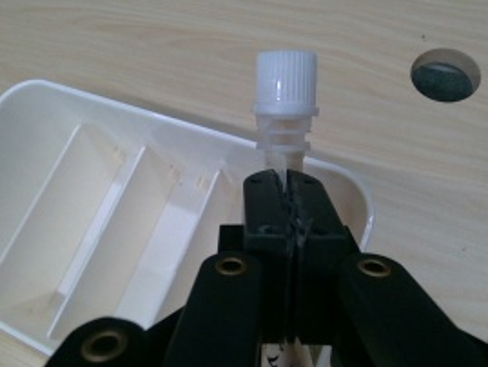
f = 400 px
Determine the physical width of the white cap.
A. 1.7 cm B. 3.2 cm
A. 1.7 cm
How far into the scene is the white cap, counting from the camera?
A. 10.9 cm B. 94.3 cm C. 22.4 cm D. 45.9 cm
A. 10.9 cm
